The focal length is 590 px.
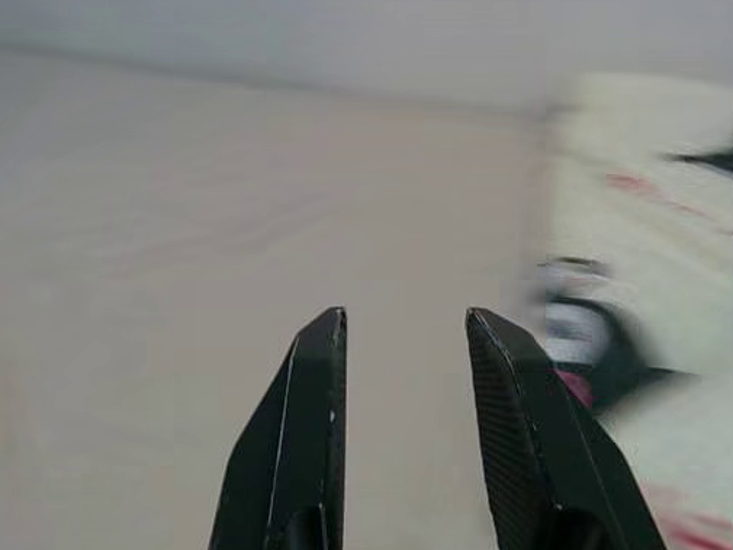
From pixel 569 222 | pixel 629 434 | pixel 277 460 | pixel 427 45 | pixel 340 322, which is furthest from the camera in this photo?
pixel 427 45

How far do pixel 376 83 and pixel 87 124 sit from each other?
432 millimetres

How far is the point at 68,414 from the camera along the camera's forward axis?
48.2 cm

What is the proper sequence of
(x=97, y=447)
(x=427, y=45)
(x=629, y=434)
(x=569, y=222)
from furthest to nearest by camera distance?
(x=427, y=45)
(x=569, y=222)
(x=97, y=447)
(x=629, y=434)

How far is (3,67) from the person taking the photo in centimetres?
100.9

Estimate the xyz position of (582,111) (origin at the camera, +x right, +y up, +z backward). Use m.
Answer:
(0.289, 0.220, -0.790)

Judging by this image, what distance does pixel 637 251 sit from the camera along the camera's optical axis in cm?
55.6

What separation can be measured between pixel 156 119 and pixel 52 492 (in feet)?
1.908

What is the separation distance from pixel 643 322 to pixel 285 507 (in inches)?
18.81

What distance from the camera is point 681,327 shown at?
1.583 ft

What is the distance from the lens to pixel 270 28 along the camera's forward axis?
0.887 m

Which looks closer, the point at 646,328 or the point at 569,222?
the point at 646,328

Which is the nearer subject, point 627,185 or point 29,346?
point 29,346

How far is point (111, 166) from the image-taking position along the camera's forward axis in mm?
797

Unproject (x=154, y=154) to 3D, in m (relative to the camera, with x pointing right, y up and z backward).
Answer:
(-0.293, 0.166, -0.810)

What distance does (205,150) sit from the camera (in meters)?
0.814

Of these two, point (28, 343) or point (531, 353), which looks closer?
point (531, 353)

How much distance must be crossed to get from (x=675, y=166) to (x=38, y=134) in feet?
2.773

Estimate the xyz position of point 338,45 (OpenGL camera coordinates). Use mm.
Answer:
(-42, 345, -879)

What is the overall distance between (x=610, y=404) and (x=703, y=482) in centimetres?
9.6

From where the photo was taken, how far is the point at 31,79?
3.174 ft

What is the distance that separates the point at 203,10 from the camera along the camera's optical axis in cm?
89.9

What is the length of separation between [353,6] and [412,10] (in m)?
0.087
